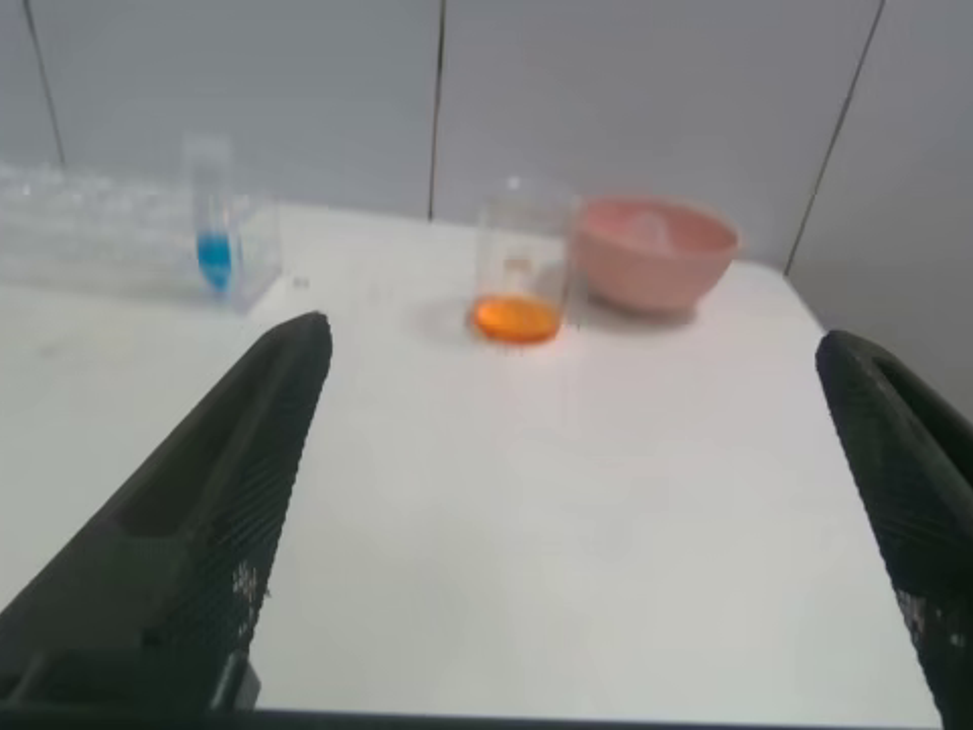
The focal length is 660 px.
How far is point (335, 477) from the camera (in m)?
0.362
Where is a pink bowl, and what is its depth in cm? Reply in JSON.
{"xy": [665, 230], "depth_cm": 63.2}
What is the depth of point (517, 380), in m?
0.467
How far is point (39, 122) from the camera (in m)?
0.685
